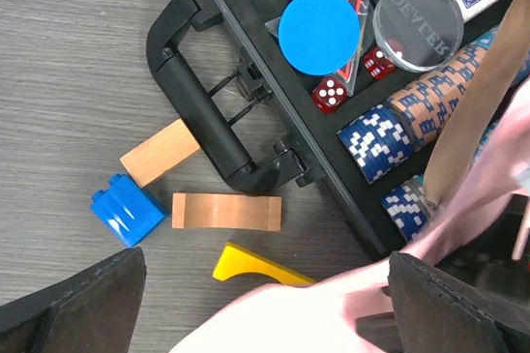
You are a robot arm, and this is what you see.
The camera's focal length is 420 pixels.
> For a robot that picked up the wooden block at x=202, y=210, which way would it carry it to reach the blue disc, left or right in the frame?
right
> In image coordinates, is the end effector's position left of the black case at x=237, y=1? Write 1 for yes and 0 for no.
0
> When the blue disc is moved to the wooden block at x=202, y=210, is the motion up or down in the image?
down
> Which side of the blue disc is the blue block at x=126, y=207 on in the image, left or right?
left
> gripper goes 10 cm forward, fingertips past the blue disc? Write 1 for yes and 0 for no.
0
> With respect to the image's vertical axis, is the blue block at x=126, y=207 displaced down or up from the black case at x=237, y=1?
down
